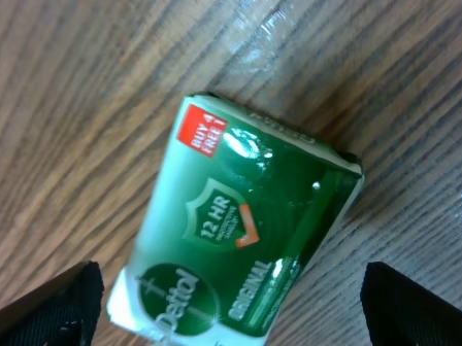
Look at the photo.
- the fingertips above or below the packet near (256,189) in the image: below
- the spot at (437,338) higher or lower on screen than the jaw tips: lower
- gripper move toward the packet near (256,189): right 0.008 meters; up 0.027 meters; forward 0.006 meters
